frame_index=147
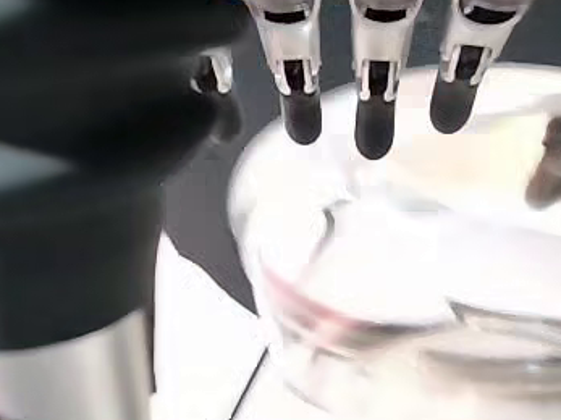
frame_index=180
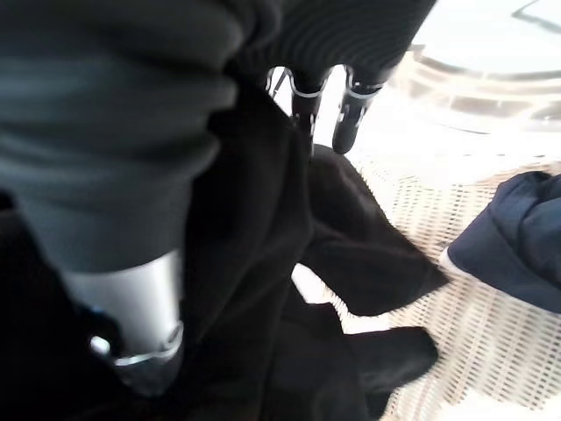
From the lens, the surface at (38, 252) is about 3.3 inches away.
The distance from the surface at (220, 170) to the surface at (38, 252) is 2.4 inches.
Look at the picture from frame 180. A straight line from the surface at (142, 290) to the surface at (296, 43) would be 2.8 inches long.
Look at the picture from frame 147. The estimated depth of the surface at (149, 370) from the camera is 3.0 inches.
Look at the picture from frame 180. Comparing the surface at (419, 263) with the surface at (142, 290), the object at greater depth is the surface at (419, 263).
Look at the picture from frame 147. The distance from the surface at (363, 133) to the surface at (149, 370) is 4.4 inches.
